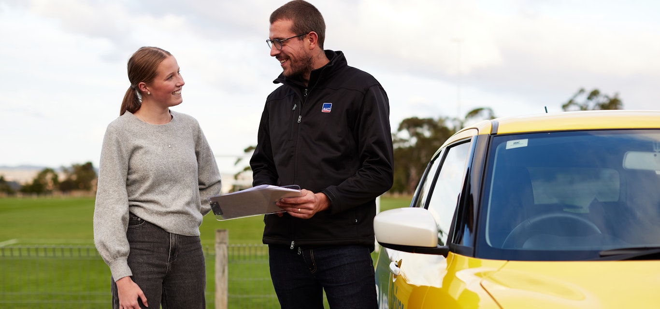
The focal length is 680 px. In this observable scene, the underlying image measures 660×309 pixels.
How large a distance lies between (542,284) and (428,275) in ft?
1.98

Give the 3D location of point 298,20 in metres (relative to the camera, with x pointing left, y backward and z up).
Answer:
(0.16, -3.45, 0.68)

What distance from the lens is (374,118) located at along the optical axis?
329cm

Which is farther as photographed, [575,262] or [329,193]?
[329,193]

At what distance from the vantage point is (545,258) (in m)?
2.31

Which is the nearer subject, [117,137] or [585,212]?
[585,212]

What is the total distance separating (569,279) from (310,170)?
1.48 m

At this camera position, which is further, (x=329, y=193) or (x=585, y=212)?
(x=329, y=193)

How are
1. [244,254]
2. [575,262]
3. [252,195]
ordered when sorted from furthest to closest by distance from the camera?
[244,254] > [252,195] > [575,262]

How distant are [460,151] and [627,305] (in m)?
1.34

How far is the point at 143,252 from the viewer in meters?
3.19

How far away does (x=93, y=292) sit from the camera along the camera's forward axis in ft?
28.6

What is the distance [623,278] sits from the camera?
212 centimetres

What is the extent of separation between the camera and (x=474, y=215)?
2529 mm

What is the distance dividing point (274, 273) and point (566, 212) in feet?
5.15

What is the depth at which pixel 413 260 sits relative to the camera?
307 centimetres

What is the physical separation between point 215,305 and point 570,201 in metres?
6.25

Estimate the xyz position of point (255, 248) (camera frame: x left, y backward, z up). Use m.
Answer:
(0.97, -8.90, -1.23)

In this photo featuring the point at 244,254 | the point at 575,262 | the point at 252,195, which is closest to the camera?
the point at 575,262

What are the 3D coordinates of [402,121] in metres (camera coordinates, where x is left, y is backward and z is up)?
(-6.65, -62.38, 3.03)

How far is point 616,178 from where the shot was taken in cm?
258

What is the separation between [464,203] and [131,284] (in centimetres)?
154

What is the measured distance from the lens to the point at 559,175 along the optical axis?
2.59 meters
